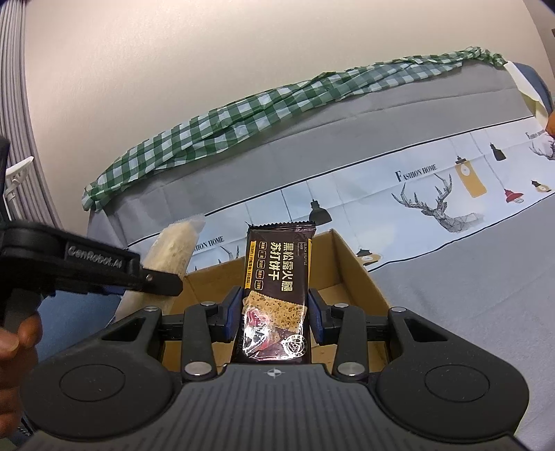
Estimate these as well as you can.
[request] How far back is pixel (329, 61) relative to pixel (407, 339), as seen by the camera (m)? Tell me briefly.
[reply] Pixel (329, 61) is farther by 0.644 metres.
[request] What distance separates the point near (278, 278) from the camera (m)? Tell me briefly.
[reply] Roughly 0.140 metres.
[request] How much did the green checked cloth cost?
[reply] I can't tell what the green checked cloth cost from this photo.
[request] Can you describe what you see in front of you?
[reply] My two black gripper fingers are at the bottom of the view, with a shiny dark brown packet between them and an open cardboard box there too. Behind them is a grey surface with a white strip printed with a deer and other small pictures, and a green and white checked cloth lies along its far side. A black ribbed robotic hand reaches in from the left, next to a pale item, and the wall behind is plain and light-coloured.
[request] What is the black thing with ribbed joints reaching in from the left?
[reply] It looks like a black robotic hand or gripper with ribbed, flexible joints.
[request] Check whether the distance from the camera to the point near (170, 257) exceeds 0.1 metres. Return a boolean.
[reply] True
